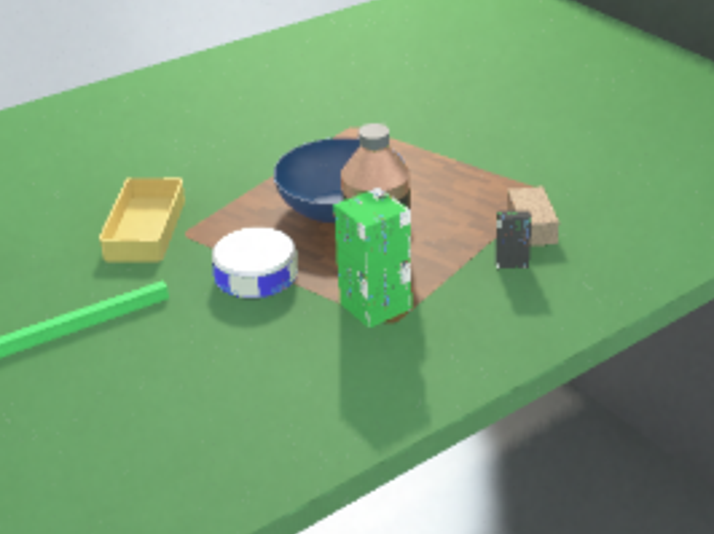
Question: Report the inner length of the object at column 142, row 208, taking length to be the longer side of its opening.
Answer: roughly 12.3 cm

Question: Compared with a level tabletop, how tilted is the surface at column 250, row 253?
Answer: roughly 0°

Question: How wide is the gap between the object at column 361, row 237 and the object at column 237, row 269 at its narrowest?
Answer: roughly 5.8 cm

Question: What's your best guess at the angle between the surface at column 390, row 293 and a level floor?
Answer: roughly 90°

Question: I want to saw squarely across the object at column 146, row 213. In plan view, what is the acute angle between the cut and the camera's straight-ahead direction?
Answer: roughly 86°

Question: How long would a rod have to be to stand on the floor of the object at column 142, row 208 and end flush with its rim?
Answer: roughly 2.5 cm

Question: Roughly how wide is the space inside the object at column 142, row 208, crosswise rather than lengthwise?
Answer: roughly 6.0 cm

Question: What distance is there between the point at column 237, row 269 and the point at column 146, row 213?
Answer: roughly 20.4 cm

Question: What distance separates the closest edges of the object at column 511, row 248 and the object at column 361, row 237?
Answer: roughly 11.2 cm

